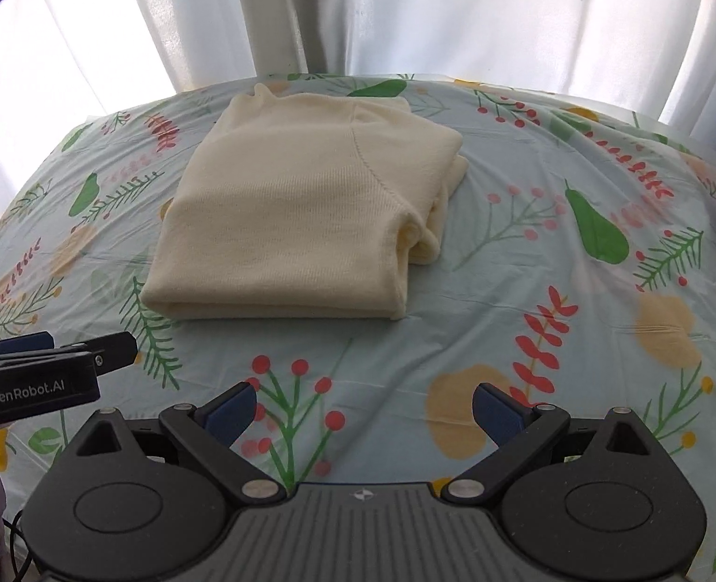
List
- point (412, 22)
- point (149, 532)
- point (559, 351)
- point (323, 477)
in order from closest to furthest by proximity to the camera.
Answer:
point (149, 532) → point (323, 477) → point (559, 351) → point (412, 22)

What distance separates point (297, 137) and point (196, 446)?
26.0 centimetres

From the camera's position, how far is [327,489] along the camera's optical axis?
5.6 centimetres

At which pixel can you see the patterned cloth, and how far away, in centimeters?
(570,292), 22.5 centimeters

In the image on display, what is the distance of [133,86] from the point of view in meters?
0.476

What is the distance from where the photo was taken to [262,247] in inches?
8.77

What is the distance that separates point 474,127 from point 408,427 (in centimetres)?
31.2

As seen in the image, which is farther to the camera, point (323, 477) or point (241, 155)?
point (241, 155)

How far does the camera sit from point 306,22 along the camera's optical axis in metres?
0.390

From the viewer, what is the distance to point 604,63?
1.102 ft

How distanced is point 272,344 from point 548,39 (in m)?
0.527

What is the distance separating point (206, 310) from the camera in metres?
0.229

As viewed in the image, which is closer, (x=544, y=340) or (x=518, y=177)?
(x=544, y=340)

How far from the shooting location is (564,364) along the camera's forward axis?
0.200 meters

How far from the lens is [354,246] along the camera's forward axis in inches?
8.37

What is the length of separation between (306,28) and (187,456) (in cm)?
53.5

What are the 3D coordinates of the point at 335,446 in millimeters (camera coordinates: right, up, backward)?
(-13, -89, -188)

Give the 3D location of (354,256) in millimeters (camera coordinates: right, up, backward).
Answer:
(-2, 21, -210)

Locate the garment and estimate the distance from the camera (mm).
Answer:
[303,212], 228 mm
